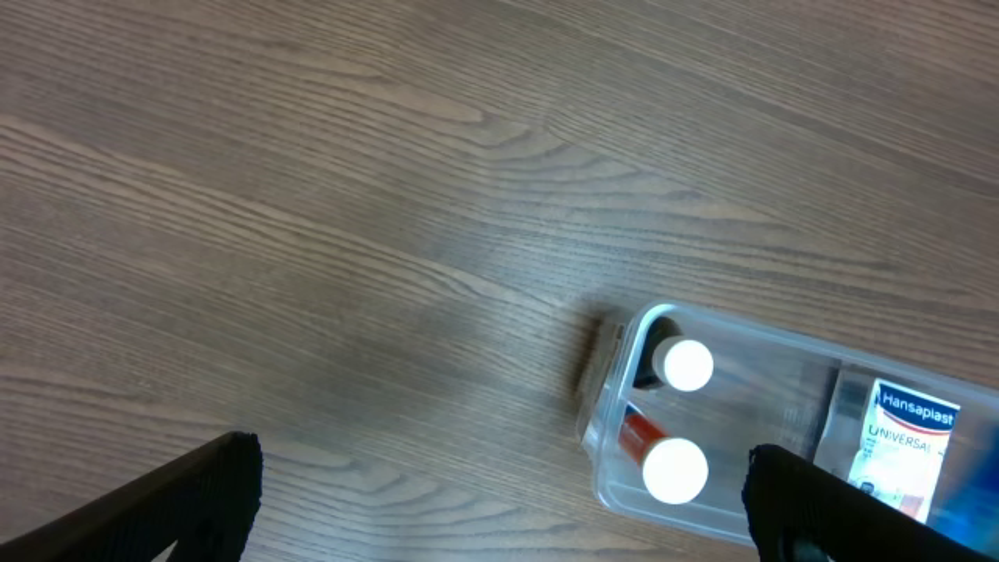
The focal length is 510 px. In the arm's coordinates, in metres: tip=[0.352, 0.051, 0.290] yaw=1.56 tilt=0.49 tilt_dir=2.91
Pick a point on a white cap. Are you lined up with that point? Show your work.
White cap: pixel (675, 465)
Going straight down, the gripper lands at: (454, 332)
Error right in the image ≈ 0.111 m
Error up in the image ≈ -0.058 m
Image right, in the arm's axes = (cos(yaw), sin(yaw)) = (cos(1.56), sin(1.56)) = (0.011, 1.000)
Image up, in the arm's axes = (-sin(yaw), cos(yaw)) = (-1.000, 0.011)
Move = error right × image right + error up × image up = 0.111 × (0.011, 1.000) + (-0.058) × (-1.000, 0.011) = (0.059, 0.110) m
Goal = tip + move = (0.352, 0.051) + (0.059, 0.110) = (0.411, 0.161) m
Distance to move = √(0.059² + 0.110²) = 0.125 m
Lined up (within 0.02 m)? 0.125 ≥ 0.02, so no
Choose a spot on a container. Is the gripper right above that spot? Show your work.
Container: pixel (785, 395)
Going straight down, the gripper lands at: (454, 332)
Error right in the image ≈ 0.274 m
Error up in the image ≈ -0.052 m
Image right, in the arm's axes = (cos(yaw), sin(yaw)) = (cos(1.56), sin(1.56)) = (0.011, 1.000)
Image up, in the arm's axes = (-sin(yaw), cos(yaw)) = (-1.000, 0.011)
Move = error right × image right + error up × image up = 0.274 × (0.011, 1.000) + (-0.052) × (-1.000, 0.011) = (0.055, 0.273) m
Goal = tip + move = (0.352, 0.051) + (0.055, 0.273) = (0.407, 0.324) m
Distance to move = √(0.055² + 0.273²) = 0.278 m
Lined up (within 0.02 m)? 0.278 ≥ 0.02, so no
